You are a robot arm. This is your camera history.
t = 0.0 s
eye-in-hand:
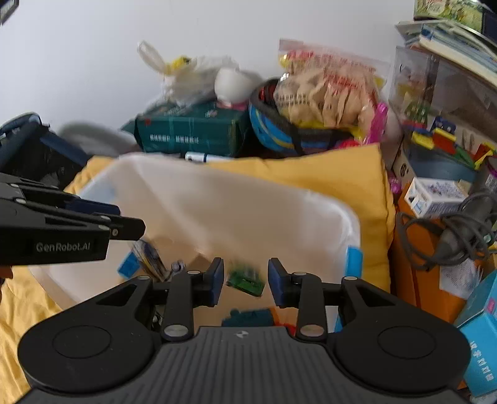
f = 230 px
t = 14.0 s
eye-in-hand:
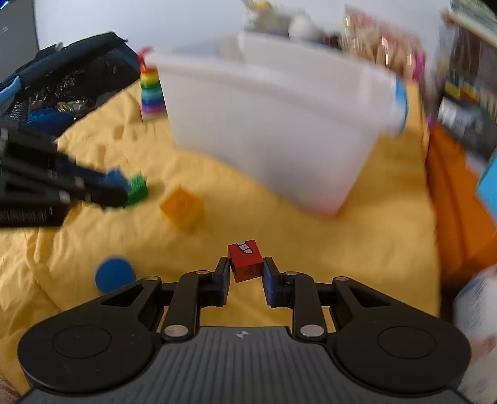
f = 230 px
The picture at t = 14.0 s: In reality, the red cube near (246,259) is 0.018 metres wide.
